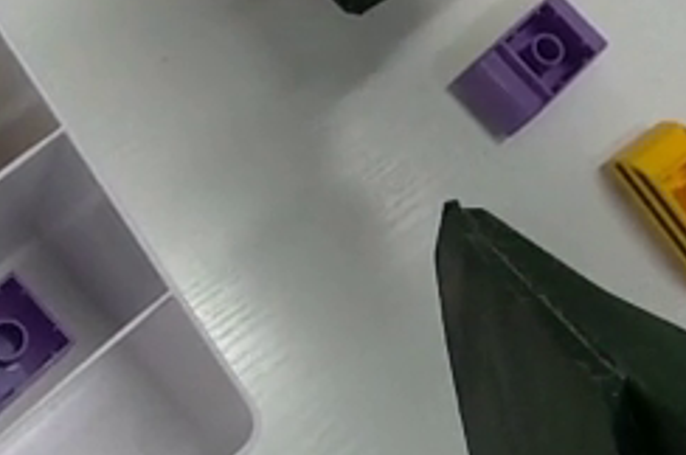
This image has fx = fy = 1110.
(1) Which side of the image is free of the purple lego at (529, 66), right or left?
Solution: left
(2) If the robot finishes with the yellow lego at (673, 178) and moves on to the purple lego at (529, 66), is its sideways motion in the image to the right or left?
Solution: left
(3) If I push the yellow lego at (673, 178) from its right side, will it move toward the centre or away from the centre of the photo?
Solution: toward the centre
